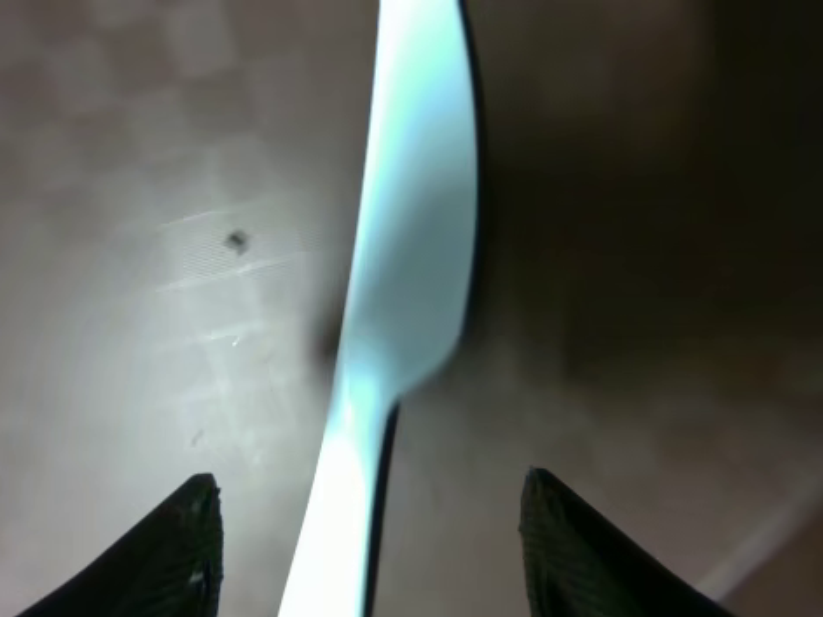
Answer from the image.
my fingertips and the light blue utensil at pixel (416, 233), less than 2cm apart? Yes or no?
no
